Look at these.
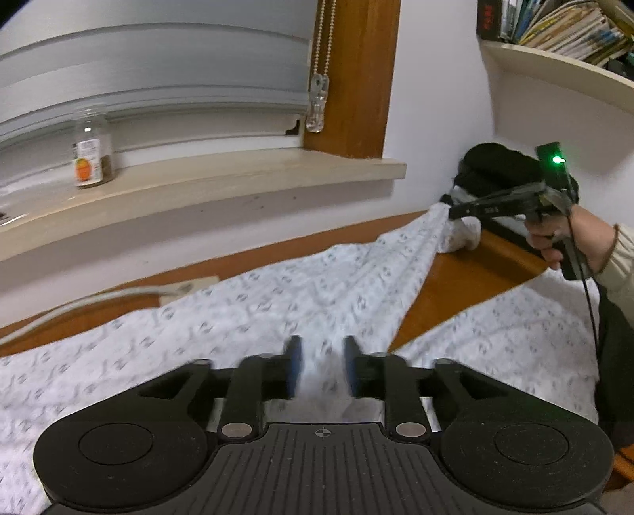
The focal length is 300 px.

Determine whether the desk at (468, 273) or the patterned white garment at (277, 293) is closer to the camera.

The patterned white garment.

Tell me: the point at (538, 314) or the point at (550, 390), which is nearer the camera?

The point at (550, 390).

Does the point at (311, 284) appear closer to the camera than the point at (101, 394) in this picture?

No.

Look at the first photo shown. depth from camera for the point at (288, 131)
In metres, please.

0.439m.

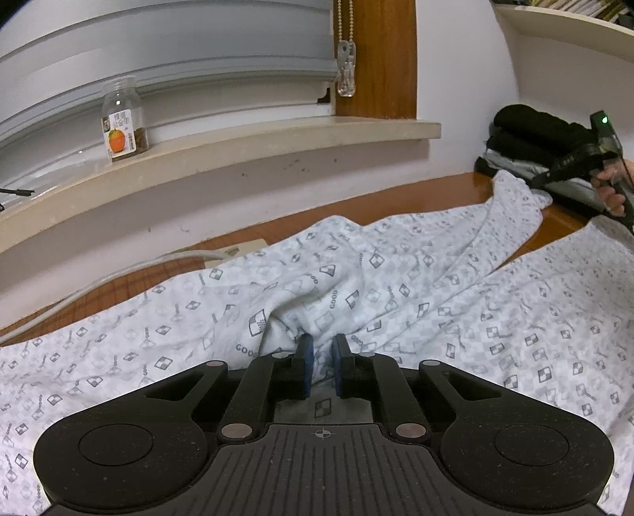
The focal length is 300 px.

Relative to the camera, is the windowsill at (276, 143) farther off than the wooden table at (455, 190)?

No.

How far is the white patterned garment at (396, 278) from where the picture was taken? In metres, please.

0.220m.

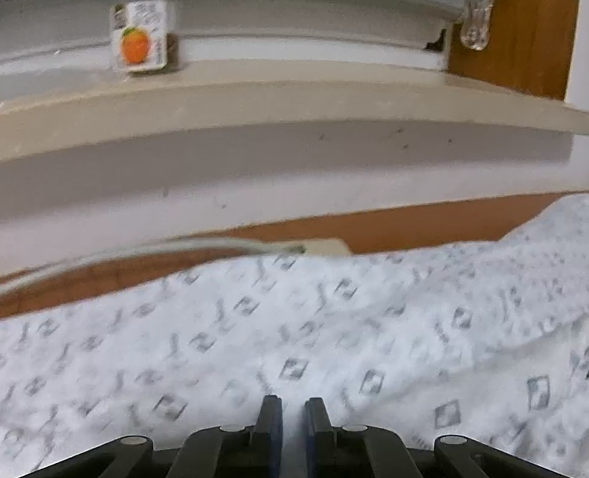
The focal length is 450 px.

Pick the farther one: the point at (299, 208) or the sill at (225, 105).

The point at (299, 208).

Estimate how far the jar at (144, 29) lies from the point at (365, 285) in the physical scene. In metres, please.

0.206m.

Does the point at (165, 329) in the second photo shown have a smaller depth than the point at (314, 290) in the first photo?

Yes.

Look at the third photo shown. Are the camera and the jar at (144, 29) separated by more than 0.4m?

No.

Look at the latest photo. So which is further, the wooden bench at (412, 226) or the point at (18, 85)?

The wooden bench at (412, 226).

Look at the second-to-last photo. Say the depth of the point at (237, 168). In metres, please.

0.302m.

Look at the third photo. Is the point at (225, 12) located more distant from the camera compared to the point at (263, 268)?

Yes.

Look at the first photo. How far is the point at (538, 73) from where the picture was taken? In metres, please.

0.517m.

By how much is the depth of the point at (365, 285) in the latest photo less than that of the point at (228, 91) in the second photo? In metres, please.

0.086m.

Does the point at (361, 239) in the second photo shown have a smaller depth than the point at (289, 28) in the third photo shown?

Yes.

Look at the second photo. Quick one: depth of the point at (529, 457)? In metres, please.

0.042m.

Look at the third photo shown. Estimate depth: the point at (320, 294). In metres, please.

0.233m.

